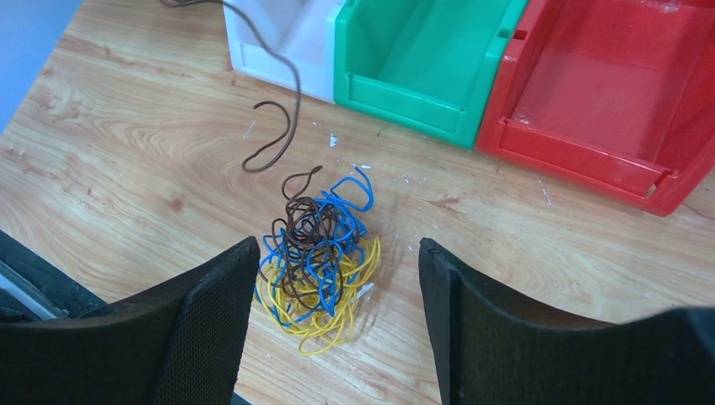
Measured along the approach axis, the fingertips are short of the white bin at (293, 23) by 0.31 metres.
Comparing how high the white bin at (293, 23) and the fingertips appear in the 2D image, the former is higher.
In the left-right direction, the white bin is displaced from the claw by 0.06 metres to the left.
